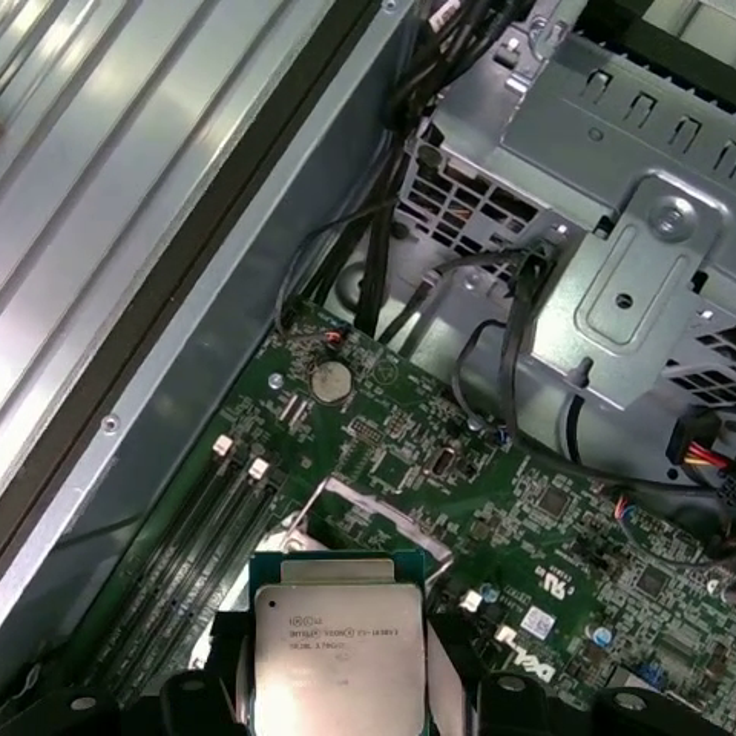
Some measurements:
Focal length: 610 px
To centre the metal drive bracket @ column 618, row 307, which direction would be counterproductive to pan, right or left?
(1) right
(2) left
(2) left
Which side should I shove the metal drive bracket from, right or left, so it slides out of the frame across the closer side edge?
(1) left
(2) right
(1) left
